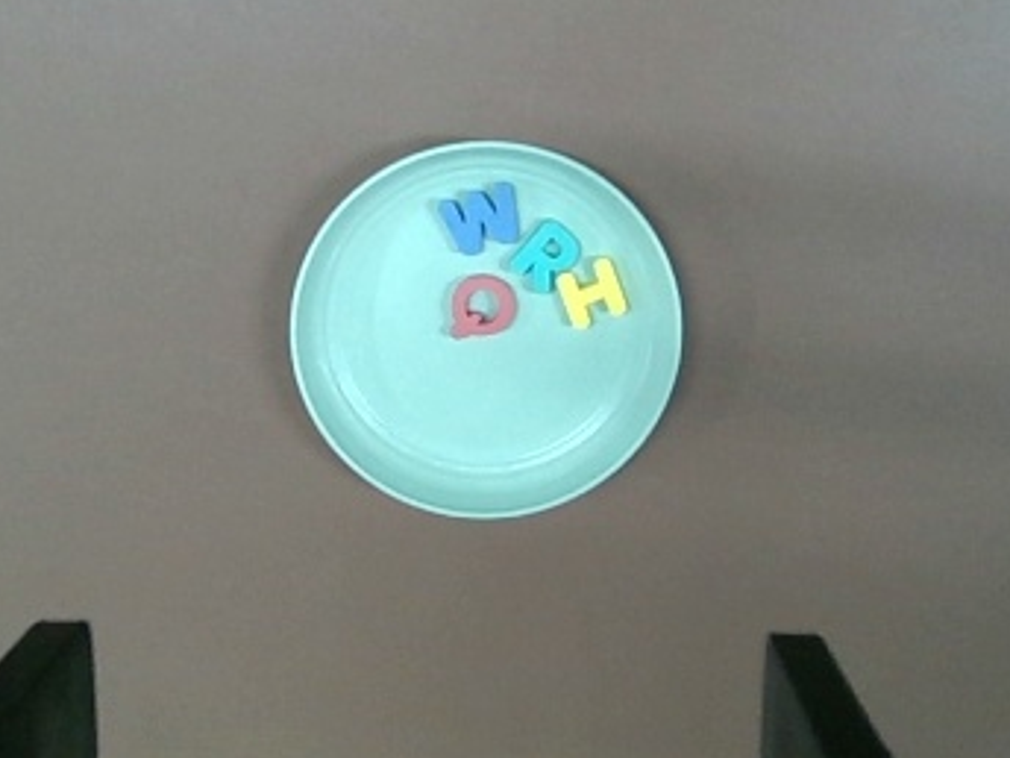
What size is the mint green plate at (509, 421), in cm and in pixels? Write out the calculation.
True size ~ 19.7 cm
Edge pixels: (292, 330), (679, 330)
Apparent size = 679 - 292 = 387 px
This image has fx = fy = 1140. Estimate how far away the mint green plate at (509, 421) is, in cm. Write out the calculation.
Depth = focal length * true size / apparent size = 1140 * 19.7 / 387 = 58.0 cm
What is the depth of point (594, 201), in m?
0.581
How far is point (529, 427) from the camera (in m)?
0.611
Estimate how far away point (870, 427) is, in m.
0.625
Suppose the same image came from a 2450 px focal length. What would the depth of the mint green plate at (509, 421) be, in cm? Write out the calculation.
Depth = focal length * true size / apparent size = 2450 * 19.7 / 387 = 124.7 cm
